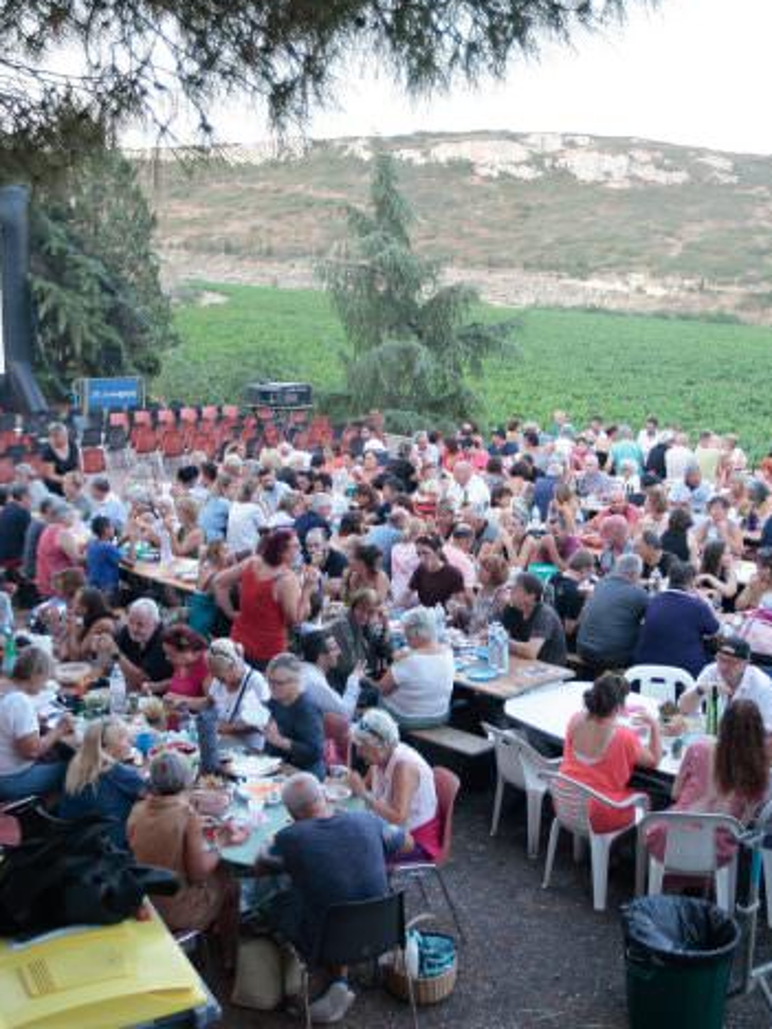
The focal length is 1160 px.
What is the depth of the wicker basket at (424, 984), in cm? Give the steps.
Edge pixels: (381, 973), (456, 988)
Real span ≈ 32.5 cm
Span in the image = √((456 - 381)² + (988 - 973)²) = 76 px
Depth = focal length × real span / span in the image = 1160 × 32.5 / 76 = 496.1 cm
